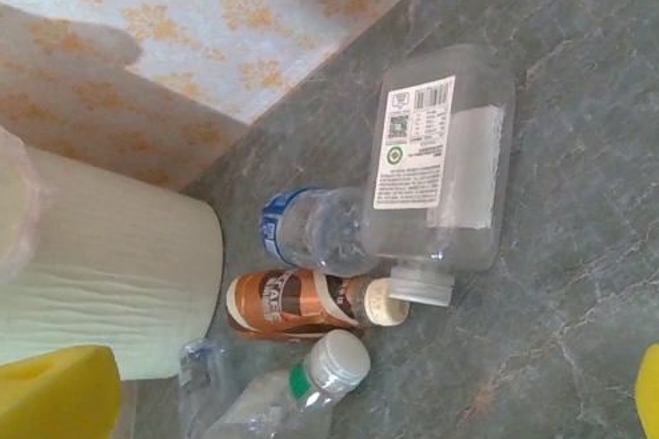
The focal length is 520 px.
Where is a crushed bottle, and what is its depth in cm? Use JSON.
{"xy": [271, 410], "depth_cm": 37.0}
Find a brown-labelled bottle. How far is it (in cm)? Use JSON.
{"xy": [302, 303], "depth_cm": 38.7}
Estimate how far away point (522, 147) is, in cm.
33.9
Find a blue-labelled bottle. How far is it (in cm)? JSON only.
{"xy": [311, 228], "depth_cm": 36.0}
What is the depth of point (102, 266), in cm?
49.0
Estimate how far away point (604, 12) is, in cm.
32.1
